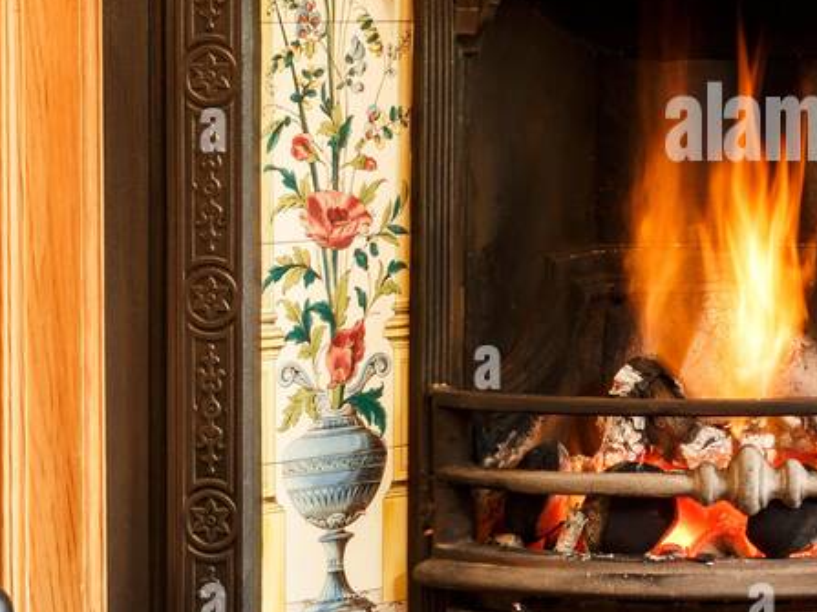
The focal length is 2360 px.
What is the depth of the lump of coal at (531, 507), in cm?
290.2
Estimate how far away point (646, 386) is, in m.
2.92
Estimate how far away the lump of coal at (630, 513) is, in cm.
279.7
